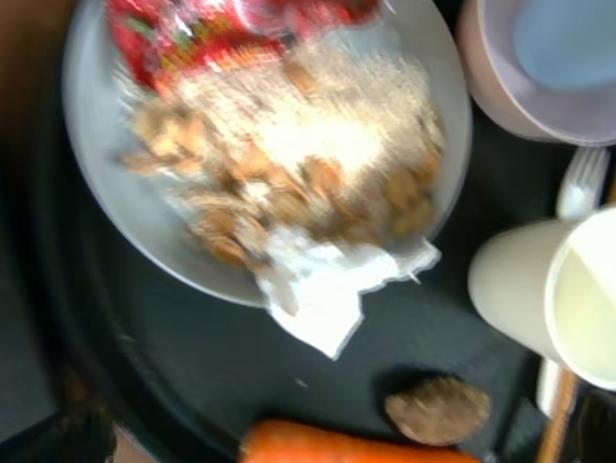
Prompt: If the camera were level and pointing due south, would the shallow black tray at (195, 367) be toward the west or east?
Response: east

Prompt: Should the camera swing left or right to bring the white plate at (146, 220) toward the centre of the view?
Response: left

